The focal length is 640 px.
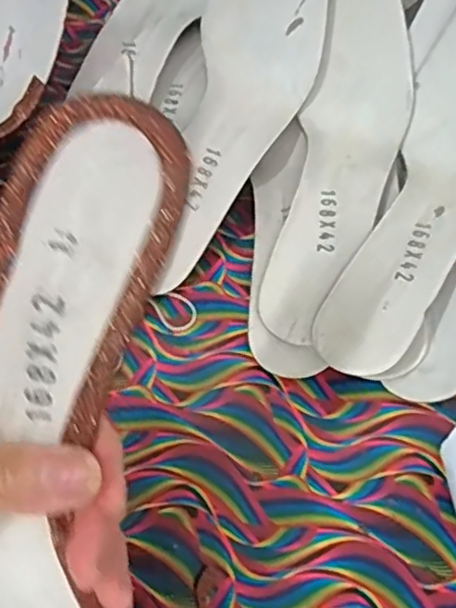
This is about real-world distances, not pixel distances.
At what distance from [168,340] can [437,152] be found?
0.685 ft

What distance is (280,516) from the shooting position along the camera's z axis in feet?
1.095

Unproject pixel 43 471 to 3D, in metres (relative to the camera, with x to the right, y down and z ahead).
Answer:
(-0.060, 0.054, 0.199)

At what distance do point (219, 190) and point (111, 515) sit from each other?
0.245 m

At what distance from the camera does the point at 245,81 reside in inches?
16.51

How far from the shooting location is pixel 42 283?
0.199 meters

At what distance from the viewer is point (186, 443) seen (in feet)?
1.156

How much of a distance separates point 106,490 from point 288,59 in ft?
1.049

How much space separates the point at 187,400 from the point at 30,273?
0.600 feet

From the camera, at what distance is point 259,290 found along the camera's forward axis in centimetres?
37.8

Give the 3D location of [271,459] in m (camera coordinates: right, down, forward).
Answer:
(0.024, 0.087, 0.351)

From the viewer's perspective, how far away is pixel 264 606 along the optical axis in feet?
1.024

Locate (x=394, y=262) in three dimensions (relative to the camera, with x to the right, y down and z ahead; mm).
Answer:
(95, -23, 371)

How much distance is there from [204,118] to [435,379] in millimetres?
213

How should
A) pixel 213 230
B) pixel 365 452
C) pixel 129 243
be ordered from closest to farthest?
pixel 129 243, pixel 365 452, pixel 213 230

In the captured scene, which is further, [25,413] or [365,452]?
[365,452]

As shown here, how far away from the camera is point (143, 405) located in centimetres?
36.0

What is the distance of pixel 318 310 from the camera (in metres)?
0.368

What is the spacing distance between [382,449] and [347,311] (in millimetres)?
79

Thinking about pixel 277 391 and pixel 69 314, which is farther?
pixel 277 391

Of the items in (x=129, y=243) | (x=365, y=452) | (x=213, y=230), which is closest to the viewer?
(x=129, y=243)

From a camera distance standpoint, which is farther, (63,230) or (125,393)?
(125,393)

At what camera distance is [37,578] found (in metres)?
0.225
